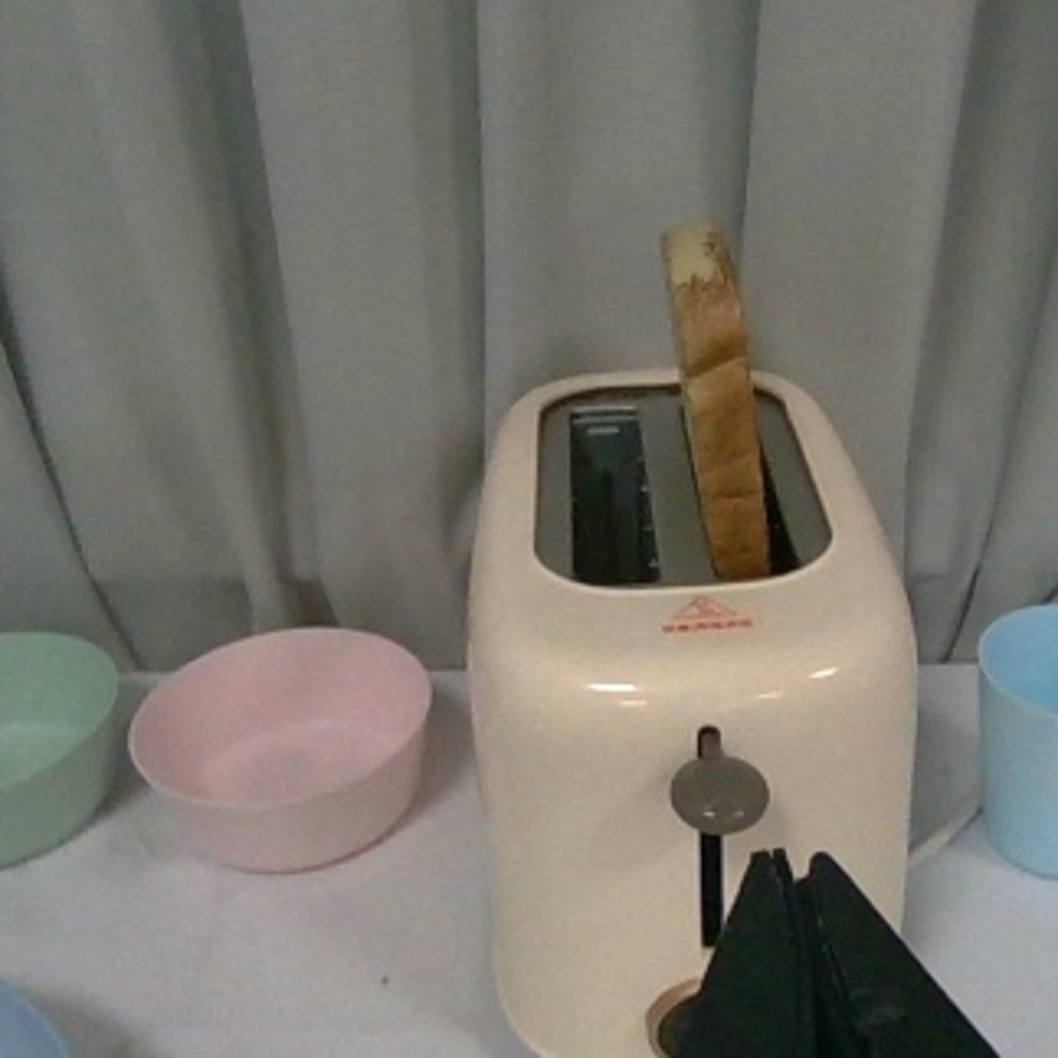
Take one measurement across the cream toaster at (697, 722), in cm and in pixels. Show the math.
Physical size ≈ 12.4 cm
Edges: (472, 743), (916, 703)
Size in pixels = √((916 − 472)² + (743 − 703)²) = 446 px
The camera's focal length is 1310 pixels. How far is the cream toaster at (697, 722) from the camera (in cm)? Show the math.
Distance from the camera = focal length × physical size ÷ size in pixels = 1310 × 12.4 ÷ 446 = 36.4 cm
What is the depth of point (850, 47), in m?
0.43
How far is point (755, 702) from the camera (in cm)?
33.5
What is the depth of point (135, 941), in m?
0.48
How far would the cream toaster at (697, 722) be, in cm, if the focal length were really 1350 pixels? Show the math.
Distance from the camera = focal length × physical size ÷ size in pixels = 1350 × 12.4 ÷ 446 = 37.5 cm
